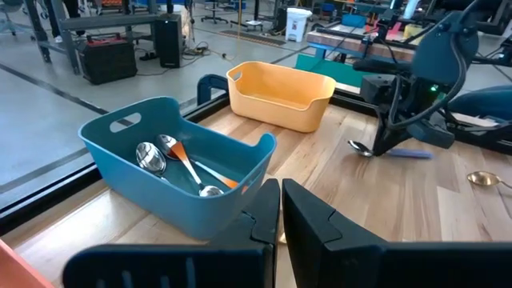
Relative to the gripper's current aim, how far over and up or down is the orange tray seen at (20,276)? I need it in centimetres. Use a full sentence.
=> Relative to where the gripper currently aims, the orange tray seen at (20,276) lies 18.7 cm to the left and 10.1 cm down.
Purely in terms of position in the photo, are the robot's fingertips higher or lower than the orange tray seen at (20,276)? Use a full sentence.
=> The robot's fingertips are higher in the photo.
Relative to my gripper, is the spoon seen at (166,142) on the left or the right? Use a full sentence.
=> The spoon seen at (166,142) lies to the gripper's left.
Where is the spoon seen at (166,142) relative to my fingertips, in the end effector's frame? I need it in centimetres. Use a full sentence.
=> In the end effector's own frame, reaching the spoon seen at (166,142) takes a move of 14.6 cm to the left, 6.9 cm down and 26.2 cm forward.
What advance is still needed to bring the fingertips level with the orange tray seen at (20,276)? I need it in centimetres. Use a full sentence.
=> Projected onto the approach axis, the distance from the fingertips to the orange tray seen at (20,276) comes to 5.0 cm.
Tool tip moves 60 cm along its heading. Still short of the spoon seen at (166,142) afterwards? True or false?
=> False
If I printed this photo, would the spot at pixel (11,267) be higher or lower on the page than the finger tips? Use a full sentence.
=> In the photo, the spot at pixel (11,267) appears lower than the finger tips.
